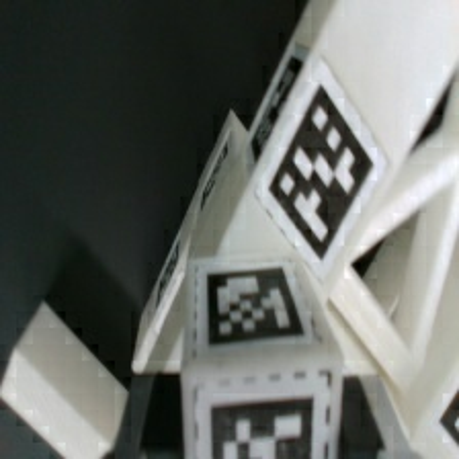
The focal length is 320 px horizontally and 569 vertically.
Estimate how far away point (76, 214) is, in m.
0.190
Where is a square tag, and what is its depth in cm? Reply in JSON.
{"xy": [322, 162], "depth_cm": 10.9}
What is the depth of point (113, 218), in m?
0.191
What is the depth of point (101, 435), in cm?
18.4
